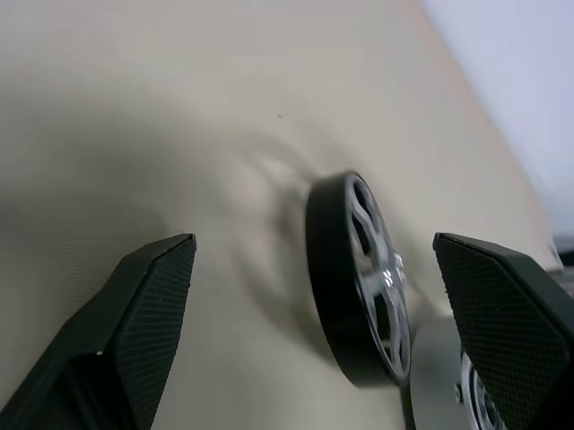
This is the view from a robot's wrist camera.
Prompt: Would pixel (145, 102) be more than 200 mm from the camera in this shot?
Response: no

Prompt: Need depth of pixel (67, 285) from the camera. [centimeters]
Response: ~7.9 cm

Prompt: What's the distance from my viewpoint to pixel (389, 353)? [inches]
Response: ~4.6 in

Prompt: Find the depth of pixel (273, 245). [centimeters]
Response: ~13.5 cm

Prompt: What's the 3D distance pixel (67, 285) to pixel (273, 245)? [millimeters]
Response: ~72 mm

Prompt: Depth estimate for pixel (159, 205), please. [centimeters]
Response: ~10.3 cm

